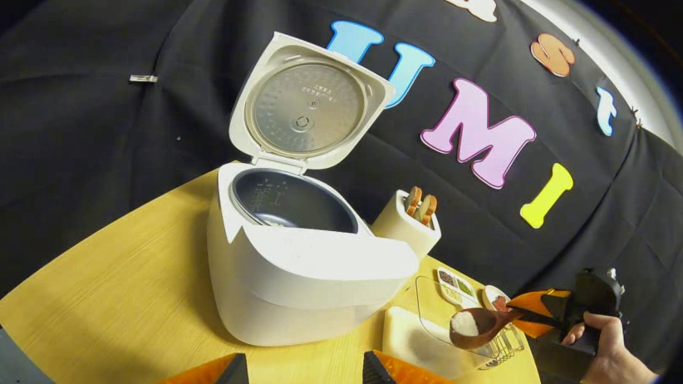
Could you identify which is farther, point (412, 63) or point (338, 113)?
point (412, 63)

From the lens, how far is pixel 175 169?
80.6 cm

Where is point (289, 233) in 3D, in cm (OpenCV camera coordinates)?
(-4.7, 4.2, 23.7)

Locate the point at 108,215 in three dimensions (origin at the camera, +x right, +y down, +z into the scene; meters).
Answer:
(-0.810, 0.049, 0.668)

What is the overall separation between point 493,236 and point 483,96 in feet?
1.82

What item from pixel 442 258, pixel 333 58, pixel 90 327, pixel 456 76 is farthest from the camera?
pixel 442 258

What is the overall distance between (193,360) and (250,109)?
408 mm

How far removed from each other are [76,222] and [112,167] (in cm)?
24.2

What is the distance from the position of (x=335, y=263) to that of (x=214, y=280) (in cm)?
17.8

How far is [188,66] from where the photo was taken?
0.66m

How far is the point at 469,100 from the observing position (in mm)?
727

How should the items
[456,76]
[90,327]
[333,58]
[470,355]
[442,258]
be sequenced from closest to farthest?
[90,327], [333,58], [470,355], [456,76], [442,258]

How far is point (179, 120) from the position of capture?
72.9cm

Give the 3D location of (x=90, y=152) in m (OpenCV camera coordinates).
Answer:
(-0.726, -0.189, 0.521)

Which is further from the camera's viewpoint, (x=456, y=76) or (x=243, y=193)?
(x=456, y=76)

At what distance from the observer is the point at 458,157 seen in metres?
0.79

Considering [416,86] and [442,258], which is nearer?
[416,86]

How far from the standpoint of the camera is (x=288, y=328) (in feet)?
0.81

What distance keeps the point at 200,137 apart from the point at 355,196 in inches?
21.60

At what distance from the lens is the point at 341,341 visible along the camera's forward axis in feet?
1.18

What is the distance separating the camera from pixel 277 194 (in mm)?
473

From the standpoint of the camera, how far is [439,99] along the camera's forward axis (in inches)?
29.17

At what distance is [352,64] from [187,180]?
0.74 m
